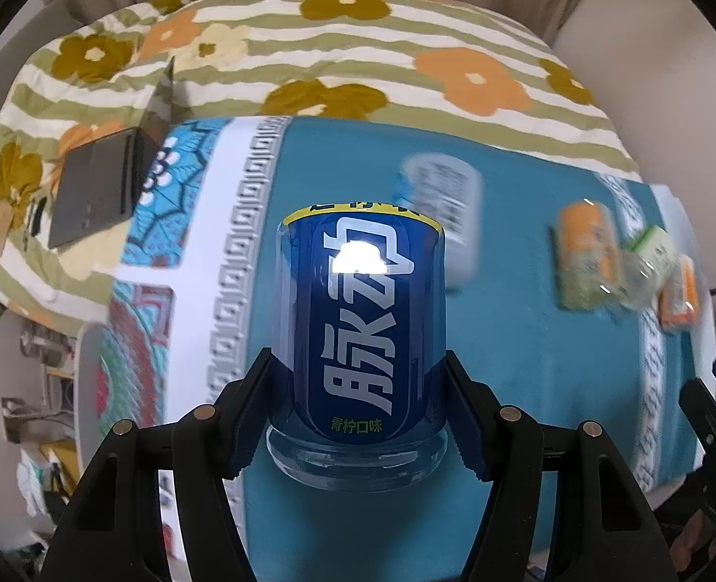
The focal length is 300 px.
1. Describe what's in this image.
A black two-fingered gripper holds a clear container with a blue label over a table with a blue and white patterned cover, with a few other containers and a striped floral cloth behind.
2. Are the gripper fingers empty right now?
No, they're holding a container.
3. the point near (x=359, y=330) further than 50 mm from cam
yes
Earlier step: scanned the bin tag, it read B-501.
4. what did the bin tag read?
The bin tag read B-501.
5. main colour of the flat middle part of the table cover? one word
Blue
